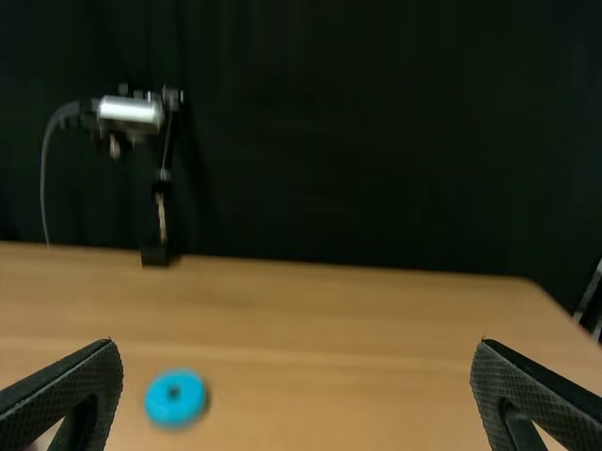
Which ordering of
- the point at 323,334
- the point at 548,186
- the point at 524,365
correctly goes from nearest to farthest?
the point at 524,365, the point at 323,334, the point at 548,186

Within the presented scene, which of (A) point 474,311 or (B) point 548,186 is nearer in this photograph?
(A) point 474,311

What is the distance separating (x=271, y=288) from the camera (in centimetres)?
60.6

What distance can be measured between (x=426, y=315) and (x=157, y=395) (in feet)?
1.323

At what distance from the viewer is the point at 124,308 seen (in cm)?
53.1

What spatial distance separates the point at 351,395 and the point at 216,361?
6.66 inches

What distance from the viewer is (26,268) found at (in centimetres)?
60.3

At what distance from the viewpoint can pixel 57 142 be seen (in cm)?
71.5

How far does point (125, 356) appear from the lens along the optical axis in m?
0.450

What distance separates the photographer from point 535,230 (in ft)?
2.426

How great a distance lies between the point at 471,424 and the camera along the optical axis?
0.402m

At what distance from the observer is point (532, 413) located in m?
0.071

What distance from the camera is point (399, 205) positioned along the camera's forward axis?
2.411ft

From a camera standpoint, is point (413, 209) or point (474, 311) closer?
point (474, 311)

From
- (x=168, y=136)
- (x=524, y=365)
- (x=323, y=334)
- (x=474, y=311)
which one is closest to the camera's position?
(x=524, y=365)

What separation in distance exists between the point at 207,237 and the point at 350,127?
374 mm

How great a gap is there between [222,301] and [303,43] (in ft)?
1.497

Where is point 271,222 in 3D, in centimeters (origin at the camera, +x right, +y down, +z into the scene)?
(-4.9, -1.0, 76.5)

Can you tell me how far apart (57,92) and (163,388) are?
23.65 inches

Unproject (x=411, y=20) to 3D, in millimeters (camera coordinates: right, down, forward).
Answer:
(195, -347, 606)

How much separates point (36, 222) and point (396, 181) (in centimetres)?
77.6

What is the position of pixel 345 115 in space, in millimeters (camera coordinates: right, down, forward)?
(93, -207, 673)

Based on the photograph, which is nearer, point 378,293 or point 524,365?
point 524,365
